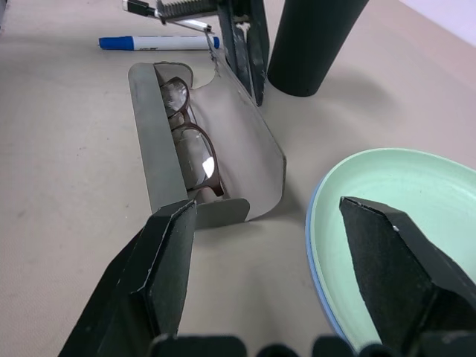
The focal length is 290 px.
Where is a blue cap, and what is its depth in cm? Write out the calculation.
Position in the image: (124, 42)
Edge pixels: (99, 43), (133, 43)
Apparent size = 133 - 99 = 34 px
Actual size ≈ 3.2 cm
Depth = focal length · actual size / apparent size = 290 · 3.2 / 34 = 27.3 cm
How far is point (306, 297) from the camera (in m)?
0.166
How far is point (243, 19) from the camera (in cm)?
19.7
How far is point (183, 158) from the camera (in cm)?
18.0
